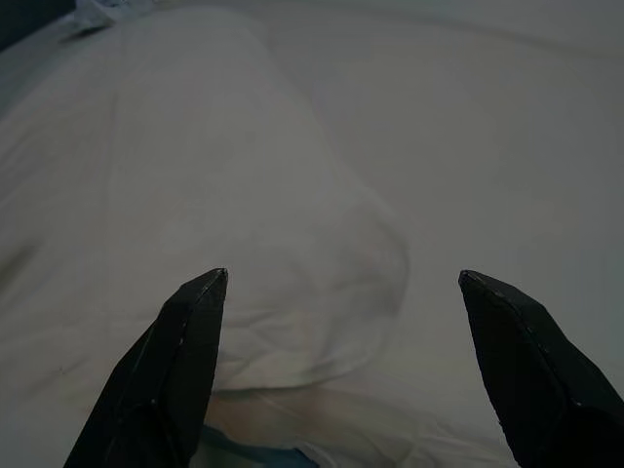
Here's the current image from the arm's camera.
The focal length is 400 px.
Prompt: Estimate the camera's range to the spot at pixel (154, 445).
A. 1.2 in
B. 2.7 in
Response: B

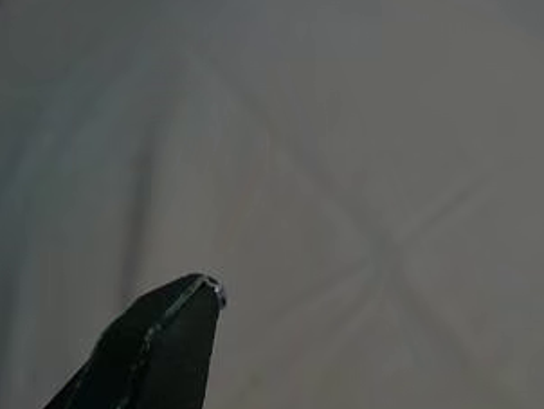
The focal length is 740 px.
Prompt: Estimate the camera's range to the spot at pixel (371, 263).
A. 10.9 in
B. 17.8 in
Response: A

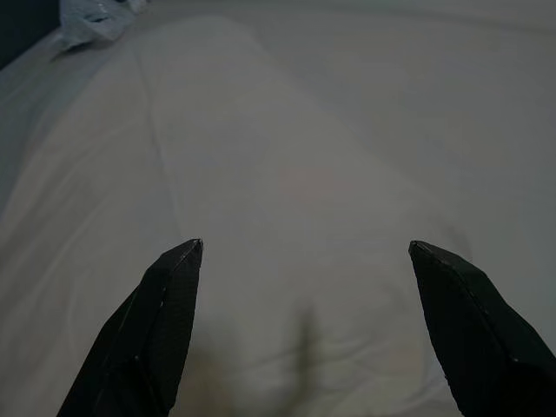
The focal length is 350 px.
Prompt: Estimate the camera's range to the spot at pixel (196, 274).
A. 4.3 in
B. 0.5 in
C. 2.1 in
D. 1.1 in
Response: A

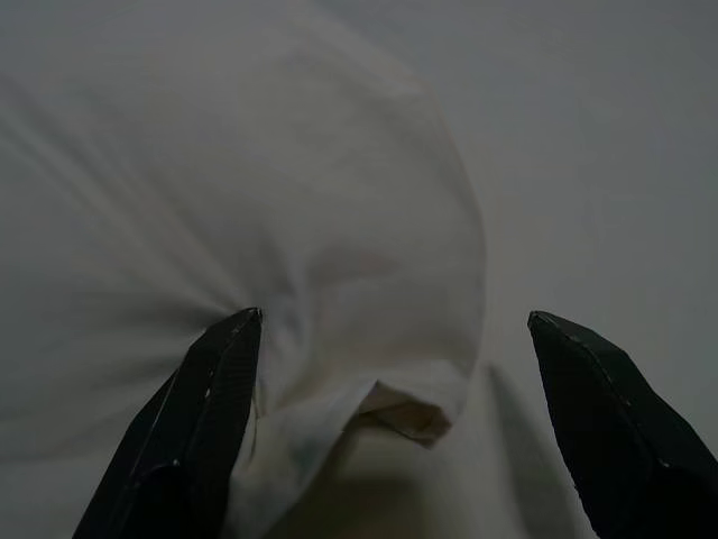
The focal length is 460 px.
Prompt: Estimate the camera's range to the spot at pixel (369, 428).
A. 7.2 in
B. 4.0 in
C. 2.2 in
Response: B

